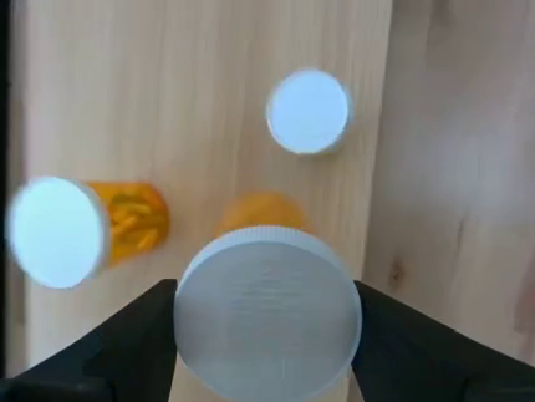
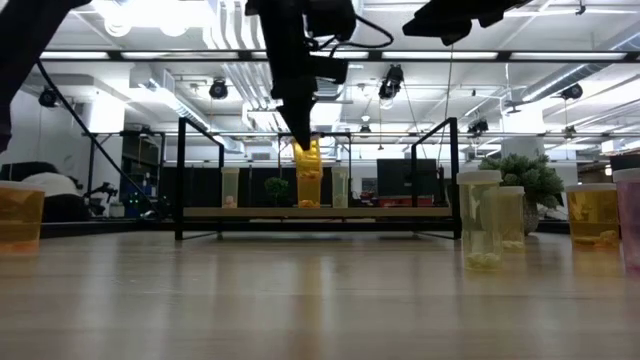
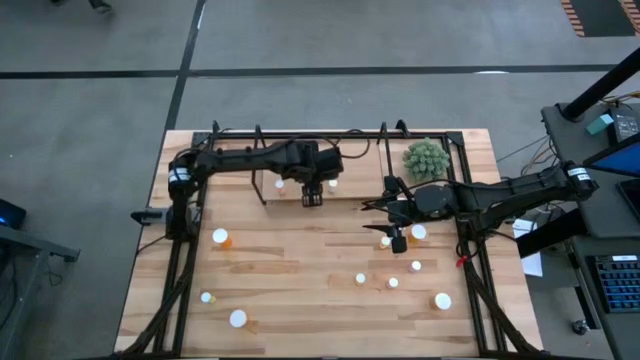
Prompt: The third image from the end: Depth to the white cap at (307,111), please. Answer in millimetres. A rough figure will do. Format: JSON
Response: {"answer_mm": 128}

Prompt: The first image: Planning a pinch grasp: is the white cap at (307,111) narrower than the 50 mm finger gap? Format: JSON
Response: {"answer": true}

